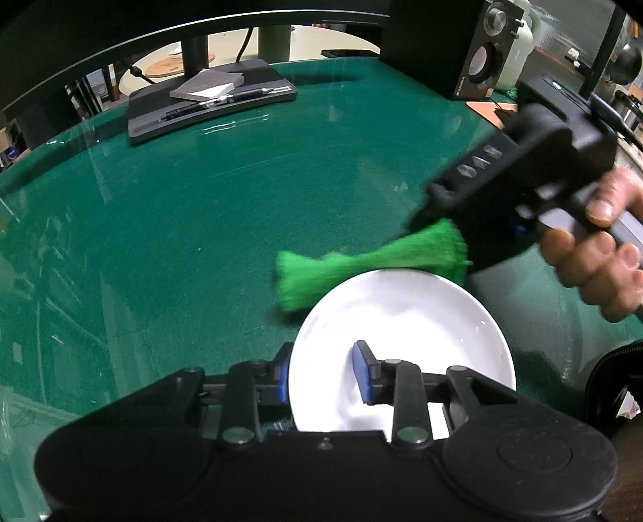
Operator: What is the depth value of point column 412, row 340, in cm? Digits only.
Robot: 15.9
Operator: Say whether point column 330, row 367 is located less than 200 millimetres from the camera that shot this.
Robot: Yes.
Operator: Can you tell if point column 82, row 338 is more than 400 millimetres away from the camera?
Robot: No.
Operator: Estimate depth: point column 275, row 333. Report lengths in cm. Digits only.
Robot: 17.7
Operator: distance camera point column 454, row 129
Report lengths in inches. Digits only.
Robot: 13.6
